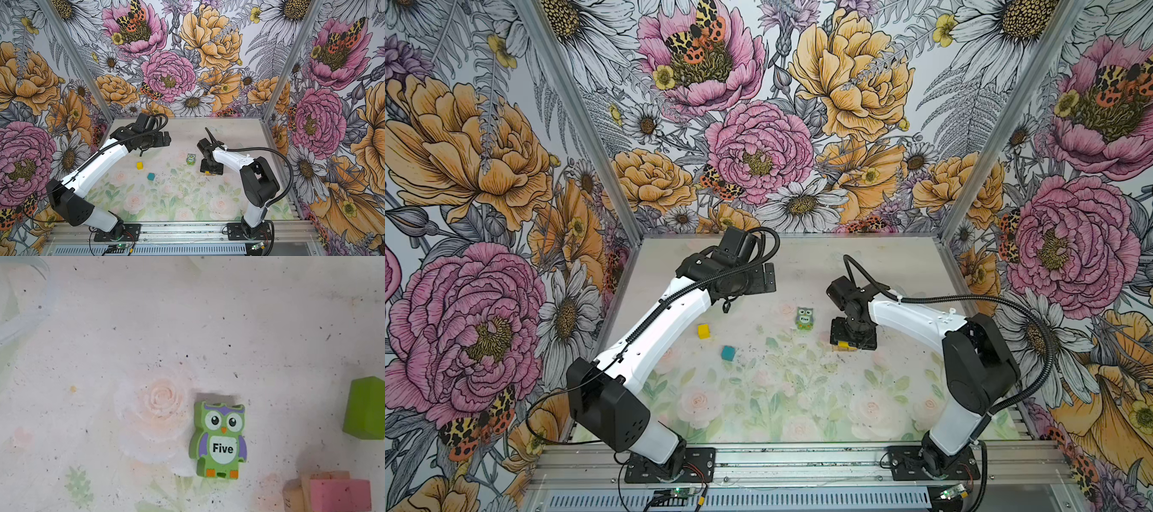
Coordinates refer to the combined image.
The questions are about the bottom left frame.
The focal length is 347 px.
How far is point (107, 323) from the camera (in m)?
0.343
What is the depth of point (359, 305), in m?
0.434
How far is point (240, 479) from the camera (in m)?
0.359
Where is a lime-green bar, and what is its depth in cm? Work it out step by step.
Pixel: (366, 408)
Opposite edges: (362, 439), (373, 376)
Size in the image = sqrt((373 - 362)^2 + (439 - 376)^2) = 64 px
Real size ≈ 6.7 cm
Depth = focal length * real size / size in the image = 347 * 6.7 / 64 = 36.3 cm
